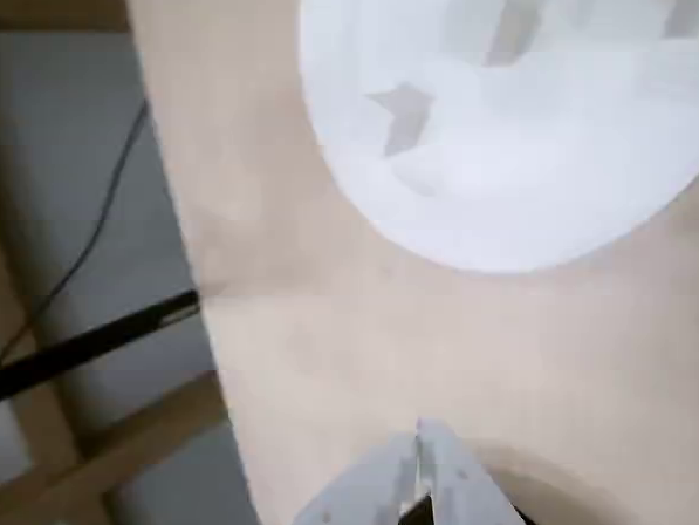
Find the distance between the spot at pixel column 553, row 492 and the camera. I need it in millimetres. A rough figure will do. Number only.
210
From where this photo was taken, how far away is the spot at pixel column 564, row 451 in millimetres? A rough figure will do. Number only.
200
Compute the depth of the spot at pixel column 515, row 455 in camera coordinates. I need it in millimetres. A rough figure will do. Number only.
214
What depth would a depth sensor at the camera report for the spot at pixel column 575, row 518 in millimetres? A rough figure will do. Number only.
208
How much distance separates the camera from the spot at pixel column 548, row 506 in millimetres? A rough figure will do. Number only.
214
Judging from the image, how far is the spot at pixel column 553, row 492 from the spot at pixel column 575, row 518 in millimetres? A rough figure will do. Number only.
16
